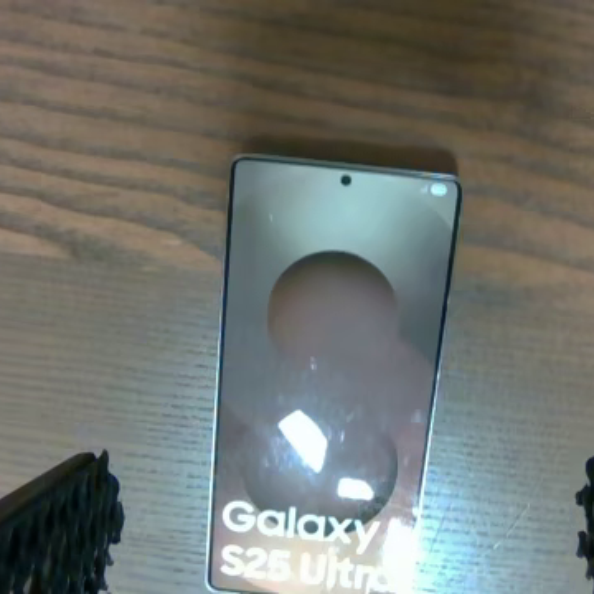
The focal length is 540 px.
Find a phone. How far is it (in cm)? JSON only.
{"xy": [342, 236], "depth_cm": 18.1}
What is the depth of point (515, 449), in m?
0.203
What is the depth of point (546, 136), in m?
0.183
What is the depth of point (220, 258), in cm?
18.9
